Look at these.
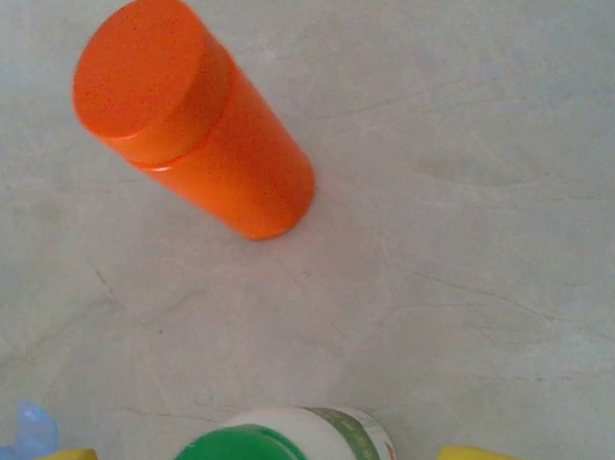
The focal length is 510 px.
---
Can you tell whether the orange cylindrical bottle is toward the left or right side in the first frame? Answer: Left
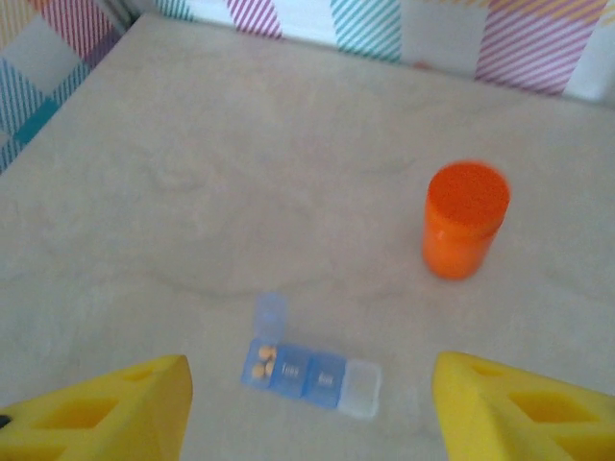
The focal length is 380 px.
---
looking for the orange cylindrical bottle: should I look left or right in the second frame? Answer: Right
